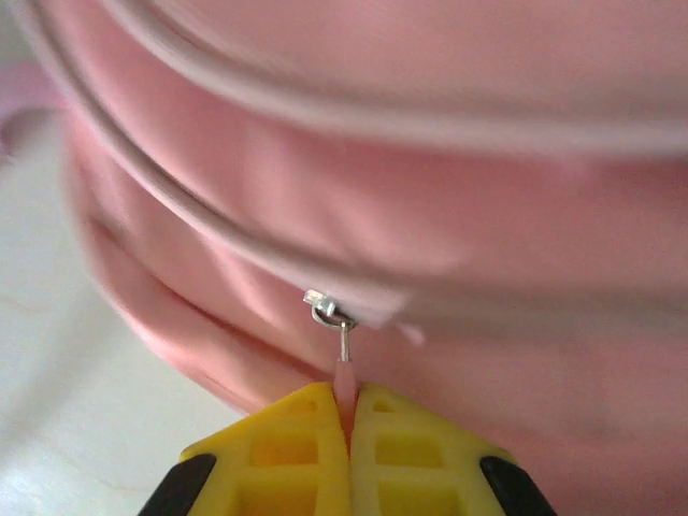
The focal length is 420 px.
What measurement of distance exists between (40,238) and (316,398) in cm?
18.5

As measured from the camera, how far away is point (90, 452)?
0.195 meters

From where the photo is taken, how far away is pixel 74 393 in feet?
0.646

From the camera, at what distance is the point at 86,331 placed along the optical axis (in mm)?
197

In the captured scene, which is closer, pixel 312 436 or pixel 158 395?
pixel 312 436

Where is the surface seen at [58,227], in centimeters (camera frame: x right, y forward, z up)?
(-13.4, 19.9, 1.4)

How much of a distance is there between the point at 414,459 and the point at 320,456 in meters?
0.018

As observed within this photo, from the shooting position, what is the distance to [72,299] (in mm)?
197

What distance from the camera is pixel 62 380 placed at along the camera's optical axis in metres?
0.198

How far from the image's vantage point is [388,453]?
7.2 cm

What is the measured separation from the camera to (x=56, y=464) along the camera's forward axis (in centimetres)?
19.7

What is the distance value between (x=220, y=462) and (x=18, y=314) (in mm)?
195

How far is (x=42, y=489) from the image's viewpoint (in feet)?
0.650

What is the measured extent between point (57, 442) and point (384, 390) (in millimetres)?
191

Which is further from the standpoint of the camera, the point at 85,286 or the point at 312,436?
the point at 85,286

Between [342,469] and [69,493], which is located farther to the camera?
[69,493]

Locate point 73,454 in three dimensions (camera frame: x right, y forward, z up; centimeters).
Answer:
(-12.6, 19.6, -9.3)
